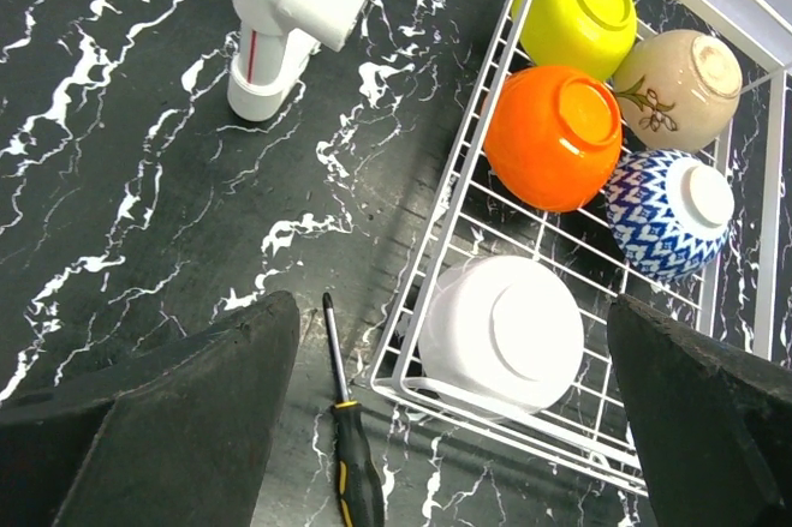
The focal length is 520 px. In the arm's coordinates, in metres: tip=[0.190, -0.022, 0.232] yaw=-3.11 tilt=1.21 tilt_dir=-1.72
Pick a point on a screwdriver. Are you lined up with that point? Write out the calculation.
Screwdriver: at (361, 493)
Spot straight below the gripper: (308, 359)
Error right in the picture ≈ 0.033 m
Error up in the picture ≈ -0.080 m
Picture right, in the arm's axes = (cos(yaw), sin(yaw)) = (cos(-3.11), sin(-3.11)) = (-1.000, -0.032)
Picture up, in the arm's axes = (-sin(yaw), cos(yaw)) = (0.032, -1.000)
Move = error right × picture right + error up × picture up = 0.033 × (-1.000, -0.032) + (-0.080) × (0.032, -1.000) = (-0.036, 0.079) m
Goal = tip + move = (0.190, -0.022) + (-0.036, 0.079) = (0.154, 0.057) m
Distance to move = √((-0.036)² + 0.079²) = 0.087 m
Lined up (within 0.02 m)? 0.087 ≥ 0.02, so no
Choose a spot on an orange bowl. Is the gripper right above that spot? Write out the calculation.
Orange bowl: at (552, 145)
Spot straight below the gripper: (308, 359)
Error right in the picture ≈ 0.134 m
Error up in the picture ≈ 0.141 m
Picture right, in the arm's axes = (cos(yaw), sin(yaw)) = (cos(-3.11), sin(-3.11)) = (-1.000, -0.032)
Picture up, in the arm's axes = (-sin(yaw), cos(yaw)) = (0.032, -1.000)
Move = error right × picture right + error up × picture up = 0.134 × (-1.000, -0.032) + 0.141 × (0.032, -1.000) = (-0.129, -0.145) m
Goal = tip + move = (0.190, -0.022) + (-0.129, -0.145) = (0.061, -0.167) m
Distance to move = √((-0.129)² + (-0.145)²) = 0.194 m
Lined up (within 0.02 m)? 0.194 ≥ 0.02, so no
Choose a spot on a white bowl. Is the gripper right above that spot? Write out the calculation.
White bowl: at (501, 337)
Spot straight below the gripper: (308, 359)
Error right in the picture ≈ 0.087 m
Error up in the picture ≈ 0.008 m
Picture right, in the arm's axes = (cos(yaw), sin(yaw)) = (cos(-3.11), sin(-3.11)) = (-1.000, -0.032)
Picture up, in the arm's axes = (-sin(yaw), cos(yaw)) = (0.032, -1.000)
Move = error right × picture right + error up × picture up = 0.087 × (-1.000, -0.032) + 0.008 × (0.032, -1.000) = (-0.087, -0.011) m
Goal = tip + move = (0.190, -0.022) + (-0.087, -0.011) = (0.103, -0.033) m
Distance to move = √((-0.087)² + (-0.011)²) = 0.088 m
Lined up (within 0.02 m)? 0.088 ≥ 0.02, so no
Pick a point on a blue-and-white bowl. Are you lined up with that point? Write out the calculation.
Blue-and-white bowl: at (668, 191)
Spot straight below the gripper: (308, 359)
Error right in the picture ≈ 0.241 m
Error up in the picture ≈ 0.127 m
Picture right, in the arm's axes = (cos(yaw), sin(yaw)) = (cos(-3.11), sin(-3.11)) = (-1.000, -0.032)
Picture up, in the arm's axes = (-sin(yaw), cos(yaw)) = (0.032, -1.000)
Move = error right × picture right + error up × picture up = 0.241 × (-1.000, -0.032) + 0.127 × (0.032, -1.000) = (-0.237, -0.135) m
Goal = tip + move = (0.190, -0.022) + (-0.237, -0.135) = (-0.047, -0.157) m
Distance to move = √((-0.237)² + (-0.135)²) = 0.273 m
Lined up (within 0.02 m)? 0.273 ≥ 0.02, so no
